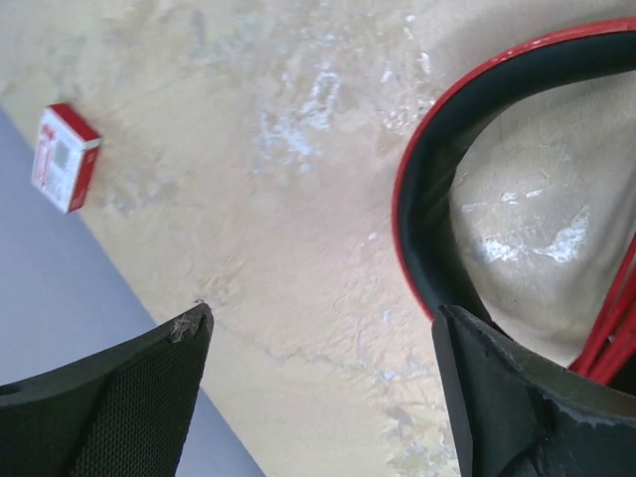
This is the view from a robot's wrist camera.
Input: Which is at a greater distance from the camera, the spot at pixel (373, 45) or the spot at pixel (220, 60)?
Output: The spot at pixel (220, 60).
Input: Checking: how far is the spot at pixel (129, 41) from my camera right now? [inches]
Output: I'd say 10.3 in.
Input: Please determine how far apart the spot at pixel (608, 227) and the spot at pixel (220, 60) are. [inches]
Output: Just about 8.3 in.
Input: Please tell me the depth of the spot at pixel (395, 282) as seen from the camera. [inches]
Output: 9.5 in.
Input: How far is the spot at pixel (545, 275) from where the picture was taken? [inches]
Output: 7.7 in from the camera.
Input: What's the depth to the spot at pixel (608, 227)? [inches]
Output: About 6.9 in.
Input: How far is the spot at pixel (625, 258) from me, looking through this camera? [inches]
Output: 6.8 in, roughly.
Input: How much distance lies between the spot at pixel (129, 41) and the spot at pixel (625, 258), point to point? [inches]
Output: ~11.3 in
